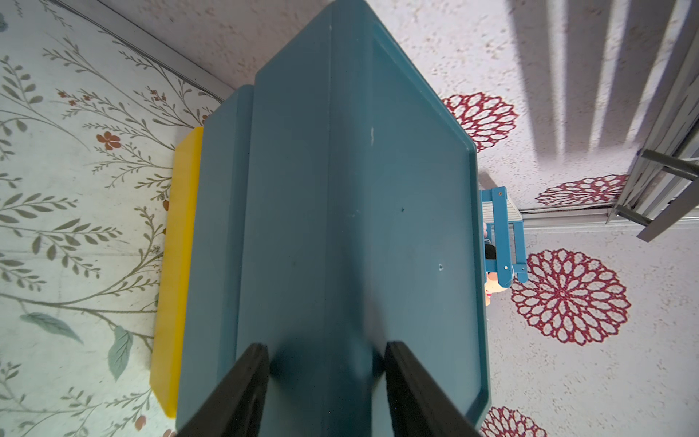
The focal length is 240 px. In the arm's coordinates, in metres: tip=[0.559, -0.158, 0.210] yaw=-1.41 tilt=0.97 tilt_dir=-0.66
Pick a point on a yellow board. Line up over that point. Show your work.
Yellow board: at (166, 363)
Spot straight below the gripper: (332, 354)
Gap right in the picture ≈ -0.019 m
Gap up in the picture ≈ -0.037 m
Picture right, in the arm's axes = (cos(yaw), sin(yaw)) = (cos(-1.41), sin(-1.41)) = (0.160, -0.987)
Picture up, in the arm's axes = (-sin(yaw), cos(yaw)) = (0.987, 0.160)
Move = gap right × picture right + gap up × picture up = -0.019 × (0.160, -0.987) + (-0.037) × (0.987, 0.160) = (-0.040, 0.013) m
Target = tip + move = (0.559, -0.158) + (-0.040, 0.013) = (0.519, -0.145) m
Distance to move = √((-0.040)² + 0.013²) = 0.042 m
Lined up already (within 0.02 m)? 0.042 ≥ 0.02, so no
